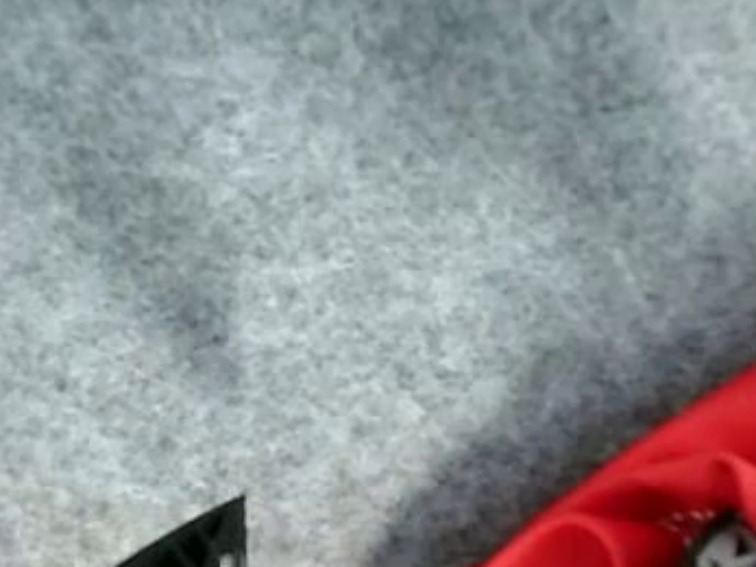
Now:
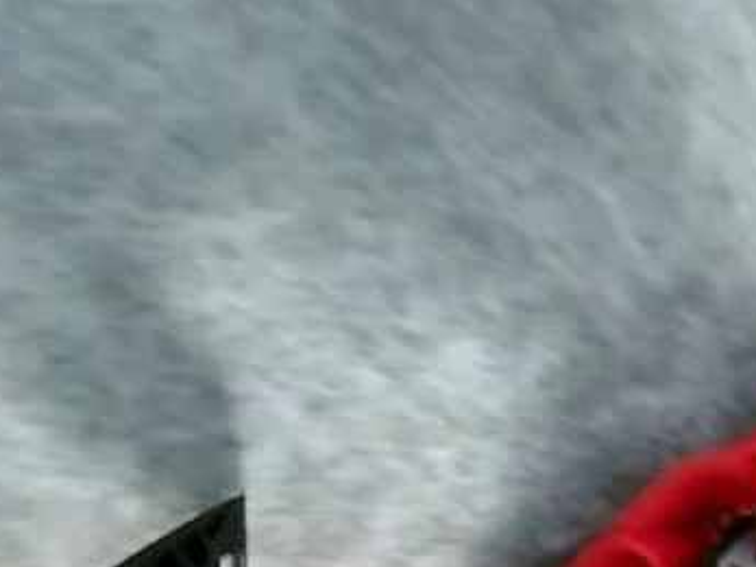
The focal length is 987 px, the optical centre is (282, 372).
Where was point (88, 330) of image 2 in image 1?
[118, 313]
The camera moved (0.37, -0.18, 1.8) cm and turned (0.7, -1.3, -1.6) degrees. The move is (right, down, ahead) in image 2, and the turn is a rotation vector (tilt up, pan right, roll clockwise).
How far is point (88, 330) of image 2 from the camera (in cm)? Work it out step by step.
Match in image 1: (118, 313)
Lens distortion: small
Without the rotation = (118, 313) rotated by (-0.7, 1.3, 1.6) degrees = (143, 321)
Shift in x = 143 - 88 = 55 px
Pixels from centre = 143 - 282 = -139 px
Depth = (focal length * move right - pixels from centre * move ahead) / shift = (987 * 0.37 - (-139) * 1.8) / 55 = (365.19 - (-250.2)) / 55 = 615.39 / 55 = 11.2 cm
